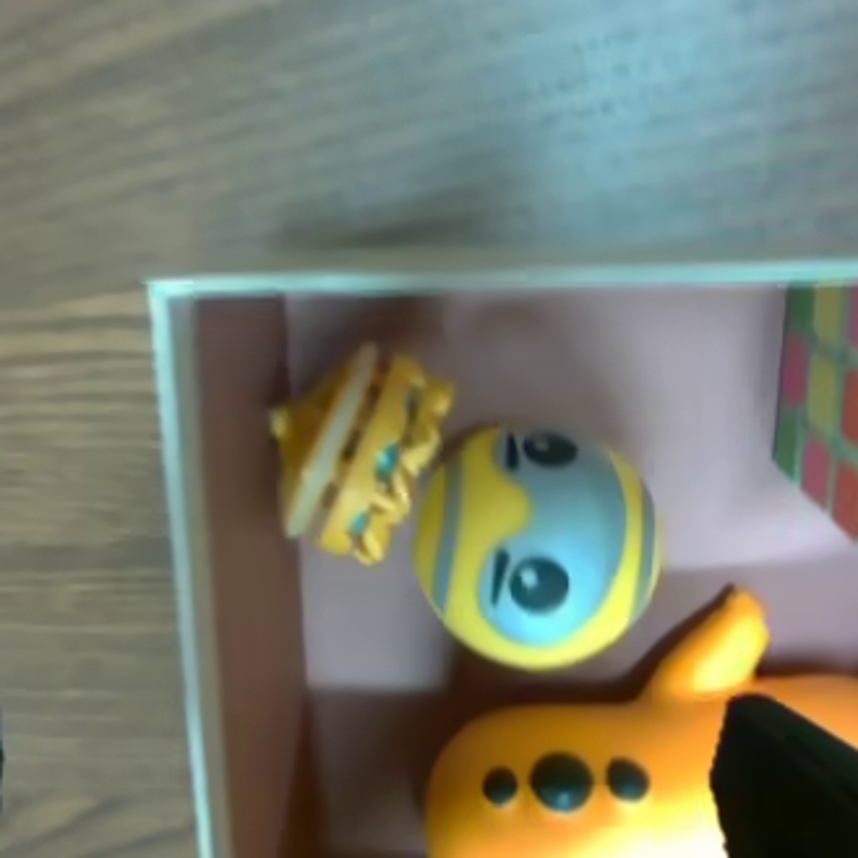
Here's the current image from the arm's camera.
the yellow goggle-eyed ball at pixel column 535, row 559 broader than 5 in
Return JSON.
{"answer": false}

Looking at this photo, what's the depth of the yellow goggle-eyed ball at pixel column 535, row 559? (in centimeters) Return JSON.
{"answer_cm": 17.8}

